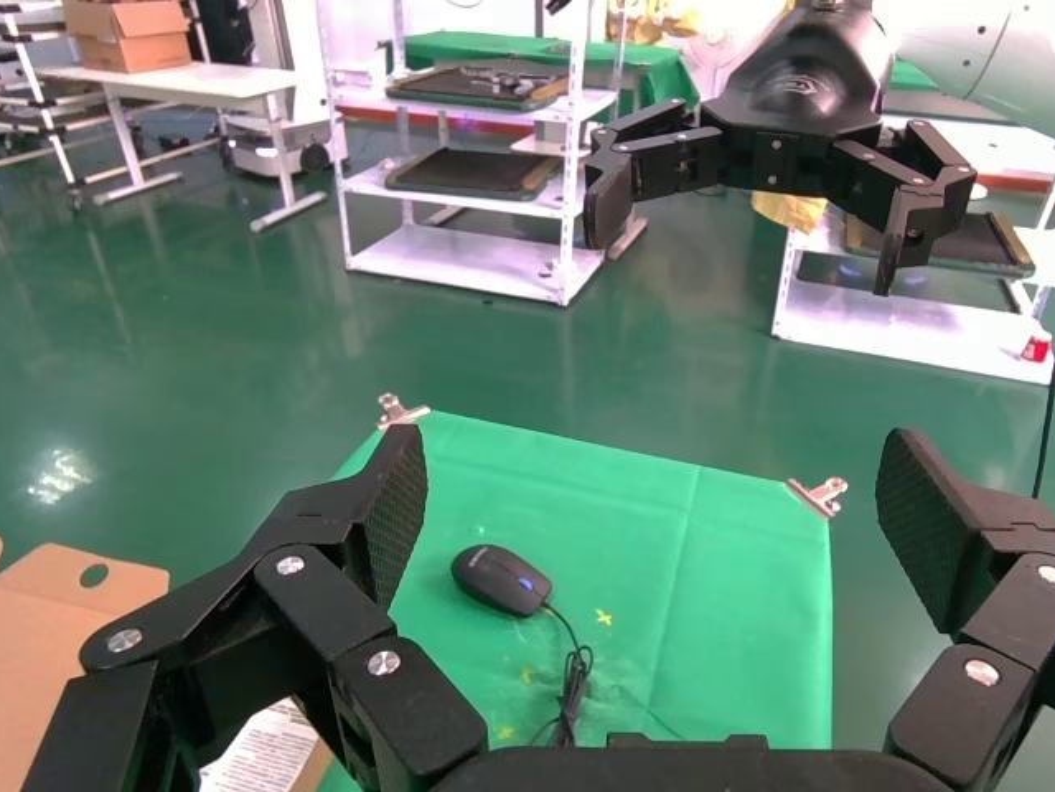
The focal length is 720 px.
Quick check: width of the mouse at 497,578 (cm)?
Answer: 5.6 cm
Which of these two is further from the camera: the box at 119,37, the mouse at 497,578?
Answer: the box
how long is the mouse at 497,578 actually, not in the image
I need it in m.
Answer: 0.105 m
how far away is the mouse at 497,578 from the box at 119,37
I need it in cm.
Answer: 339.9 cm
